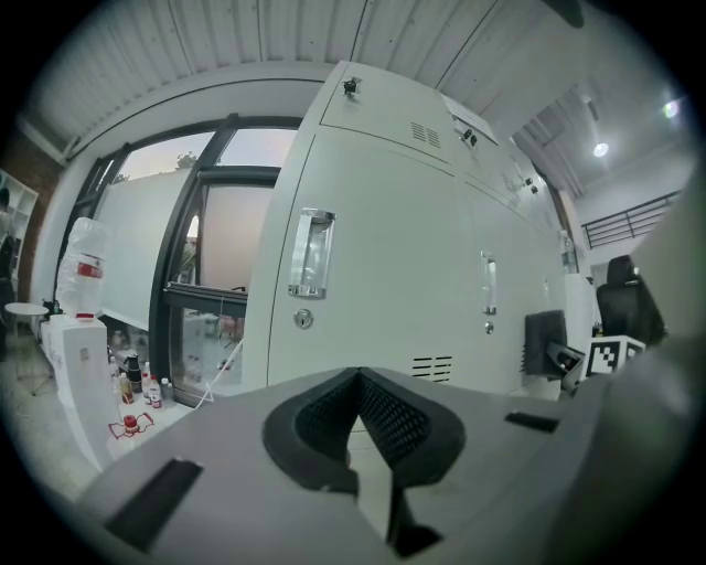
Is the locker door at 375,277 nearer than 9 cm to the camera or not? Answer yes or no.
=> no
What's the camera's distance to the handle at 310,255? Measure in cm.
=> 18.8
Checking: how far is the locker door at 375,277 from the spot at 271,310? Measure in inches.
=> 5.0
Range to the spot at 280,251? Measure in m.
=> 0.180
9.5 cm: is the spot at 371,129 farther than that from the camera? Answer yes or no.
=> yes
